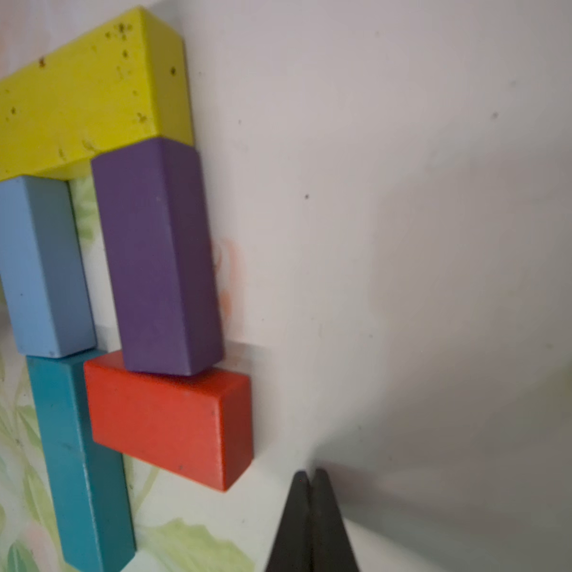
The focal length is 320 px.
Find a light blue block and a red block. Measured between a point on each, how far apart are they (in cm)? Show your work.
Light blue block: pixel (29, 207), depth ≈ 11.2 cm
Red block: pixel (176, 422), depth ≈ 9.9 cm
Difference in the image plane ≈ 8.6 cm
Depth difference = 11.2 - 9.9 = 1.3 cm
Total distance = √(difference in the image plane² + depth difference²) = √(8.6² + 1.3²) = 8.7 cm
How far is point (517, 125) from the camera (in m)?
0.06
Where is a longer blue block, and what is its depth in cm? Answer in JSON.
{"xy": [84, 465], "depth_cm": 12.6}
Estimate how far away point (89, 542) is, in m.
0.13
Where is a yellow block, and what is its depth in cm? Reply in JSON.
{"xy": [99, 96], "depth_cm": 8.9}
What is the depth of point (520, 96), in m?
0.06
